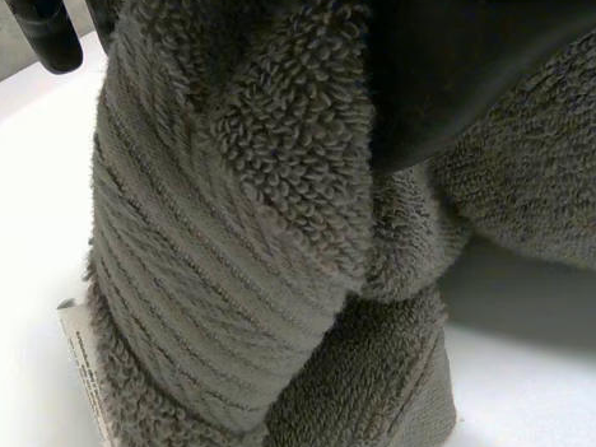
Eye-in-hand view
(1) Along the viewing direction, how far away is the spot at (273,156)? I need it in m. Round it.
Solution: ~0.08 meters.
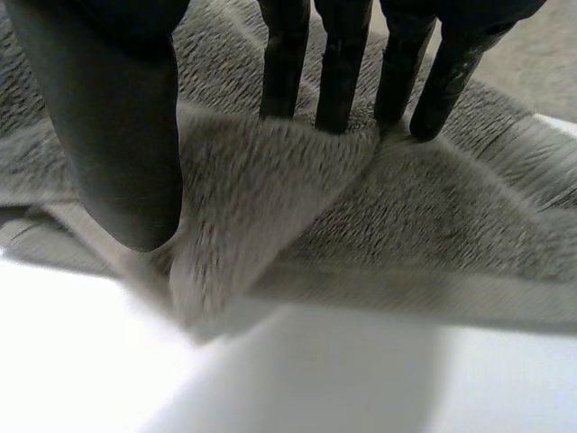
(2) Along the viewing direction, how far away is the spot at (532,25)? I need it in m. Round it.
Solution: ~0.54 meters.
